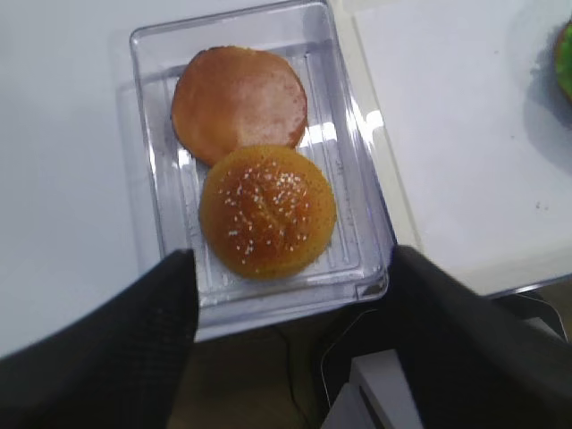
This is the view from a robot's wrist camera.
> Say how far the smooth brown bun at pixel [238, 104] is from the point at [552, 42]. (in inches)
~9.1 in
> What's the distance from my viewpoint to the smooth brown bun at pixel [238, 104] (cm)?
~30.5 cm
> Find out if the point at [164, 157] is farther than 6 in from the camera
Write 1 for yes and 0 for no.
1
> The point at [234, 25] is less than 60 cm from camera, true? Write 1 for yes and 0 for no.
1
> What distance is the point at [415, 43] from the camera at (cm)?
~32.5 cm
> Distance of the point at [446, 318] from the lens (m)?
~0.082 m
